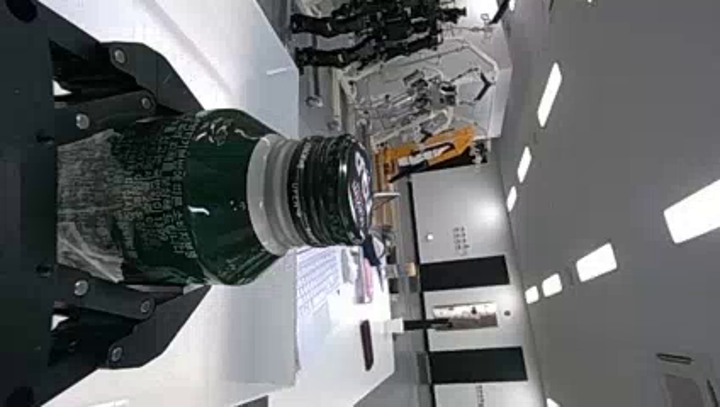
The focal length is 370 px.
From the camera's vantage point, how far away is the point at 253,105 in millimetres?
442

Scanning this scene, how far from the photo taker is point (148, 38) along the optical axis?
0.314 meters

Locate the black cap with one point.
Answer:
[343, 187]

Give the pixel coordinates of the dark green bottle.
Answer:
[216,197]
